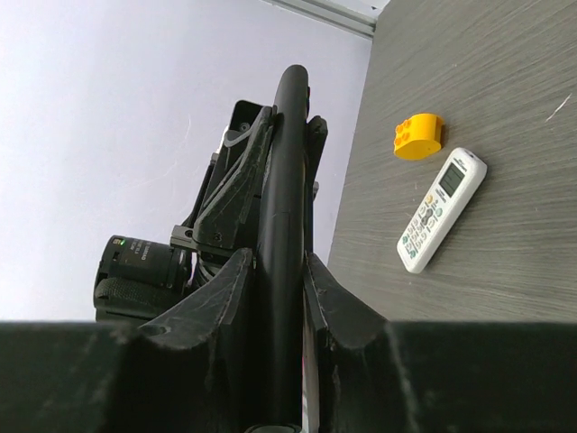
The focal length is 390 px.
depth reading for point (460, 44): 45cm
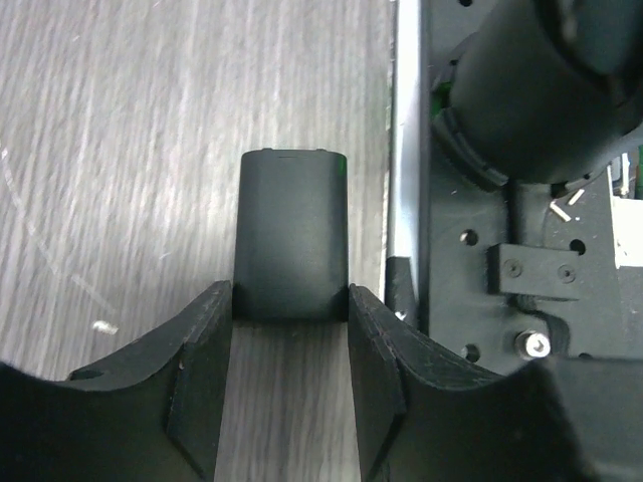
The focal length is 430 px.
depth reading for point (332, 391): 15cm
